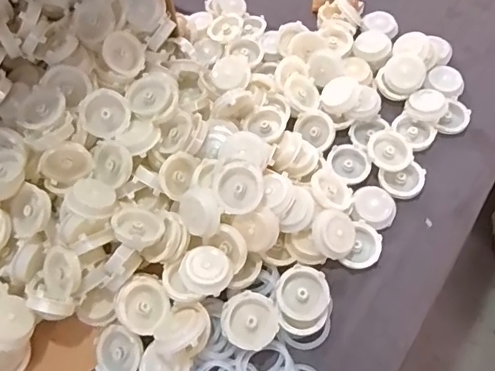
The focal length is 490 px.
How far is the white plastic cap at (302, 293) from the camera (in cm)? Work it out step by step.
Edges: (302, 265), (302, 322)
Real size ≈ 6.4 cm
Apparent size = 322 − 265 = 57 px
Depth = focal length × real size / apparent size = 490 × 6.4 / 57 = 55.0 cm
